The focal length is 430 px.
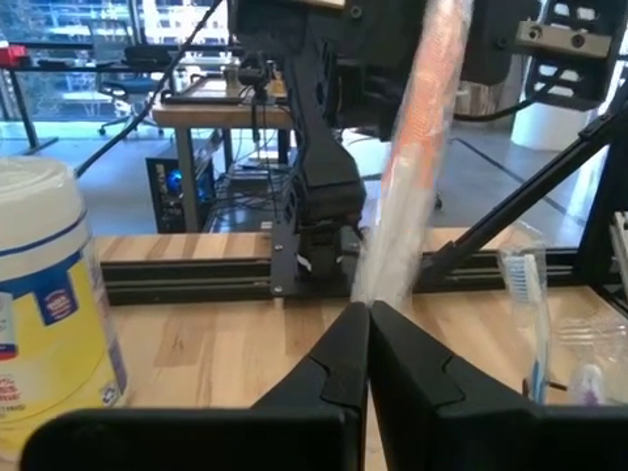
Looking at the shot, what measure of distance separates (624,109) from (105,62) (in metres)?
4.170

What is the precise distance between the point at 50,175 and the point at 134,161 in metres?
3.807

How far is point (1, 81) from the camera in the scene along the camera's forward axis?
3853 millimetres

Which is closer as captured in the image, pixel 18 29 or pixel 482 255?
pixel 482 255

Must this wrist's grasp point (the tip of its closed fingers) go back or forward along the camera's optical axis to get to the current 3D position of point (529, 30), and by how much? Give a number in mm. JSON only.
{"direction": "forward", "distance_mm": 85}

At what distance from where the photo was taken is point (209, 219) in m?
2.274

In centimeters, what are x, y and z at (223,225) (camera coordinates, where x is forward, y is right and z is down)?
(223.5, -47.2, -5.1)

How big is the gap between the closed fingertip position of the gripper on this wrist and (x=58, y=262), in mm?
253

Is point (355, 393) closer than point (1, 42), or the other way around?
point (355, 393)

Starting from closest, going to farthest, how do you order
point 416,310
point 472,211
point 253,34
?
point 253,34 → point 416,310 → point 472,211

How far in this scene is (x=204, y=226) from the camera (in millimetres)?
2148

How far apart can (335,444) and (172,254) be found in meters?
0.622

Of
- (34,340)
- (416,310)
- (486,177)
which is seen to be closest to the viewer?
(34,340)

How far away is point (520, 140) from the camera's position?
4.229 meters

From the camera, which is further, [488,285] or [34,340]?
[488,285]

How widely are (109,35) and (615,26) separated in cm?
442.6

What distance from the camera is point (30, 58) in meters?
3.702

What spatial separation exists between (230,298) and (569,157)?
0.430m

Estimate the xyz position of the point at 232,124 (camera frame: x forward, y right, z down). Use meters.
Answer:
(1.681, -0.319, -0.434)

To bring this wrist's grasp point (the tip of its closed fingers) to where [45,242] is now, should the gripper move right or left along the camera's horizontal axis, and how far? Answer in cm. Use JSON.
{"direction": "left", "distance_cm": 18.5}

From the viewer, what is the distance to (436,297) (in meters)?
0.528

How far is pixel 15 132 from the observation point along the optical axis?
399.3cm

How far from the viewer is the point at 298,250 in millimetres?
530

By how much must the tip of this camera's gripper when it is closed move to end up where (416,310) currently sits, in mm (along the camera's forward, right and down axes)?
(397, 110, 71)

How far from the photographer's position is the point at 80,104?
3923 mm

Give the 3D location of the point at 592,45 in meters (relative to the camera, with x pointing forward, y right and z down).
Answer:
(0.192, 0.130, -0.089)
